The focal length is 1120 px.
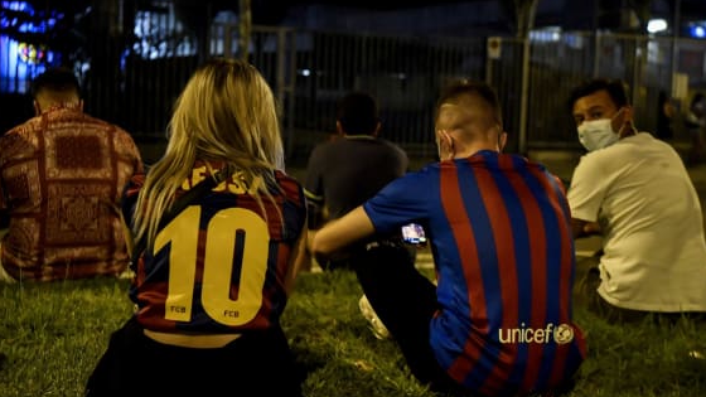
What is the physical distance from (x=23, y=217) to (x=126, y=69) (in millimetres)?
13557

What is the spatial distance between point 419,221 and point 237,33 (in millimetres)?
15903

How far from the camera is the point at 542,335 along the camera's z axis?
391 cm

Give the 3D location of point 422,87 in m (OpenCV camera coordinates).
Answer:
(1.37, -2.18, 21.89)

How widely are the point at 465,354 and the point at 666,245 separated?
77.9 inches

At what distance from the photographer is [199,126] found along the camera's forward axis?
3.70m

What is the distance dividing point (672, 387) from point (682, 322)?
3.40 ft

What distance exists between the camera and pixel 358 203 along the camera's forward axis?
711 centimetres

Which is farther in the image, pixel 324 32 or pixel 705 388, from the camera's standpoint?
pixel 324 32

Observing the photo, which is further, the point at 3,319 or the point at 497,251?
the point at 3,319

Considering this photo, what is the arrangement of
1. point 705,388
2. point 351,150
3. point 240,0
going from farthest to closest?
point 240,0
point 351,150
point 705,388

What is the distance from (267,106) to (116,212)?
2141mm

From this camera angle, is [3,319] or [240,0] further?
[240,0]

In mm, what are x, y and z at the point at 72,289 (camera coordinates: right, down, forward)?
(-1466, 474, 5854)

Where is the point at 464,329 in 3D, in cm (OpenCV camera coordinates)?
(39, 46, 393)

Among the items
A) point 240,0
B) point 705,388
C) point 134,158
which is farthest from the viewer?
point 240,0

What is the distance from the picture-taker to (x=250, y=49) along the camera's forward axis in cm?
1988

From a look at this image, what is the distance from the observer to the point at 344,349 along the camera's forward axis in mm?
5072

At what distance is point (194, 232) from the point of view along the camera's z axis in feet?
11.7

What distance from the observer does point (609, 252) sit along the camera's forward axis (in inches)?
226

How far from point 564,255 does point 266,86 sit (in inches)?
47.2

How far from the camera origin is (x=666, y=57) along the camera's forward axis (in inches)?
929

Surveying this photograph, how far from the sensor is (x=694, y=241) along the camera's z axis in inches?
221
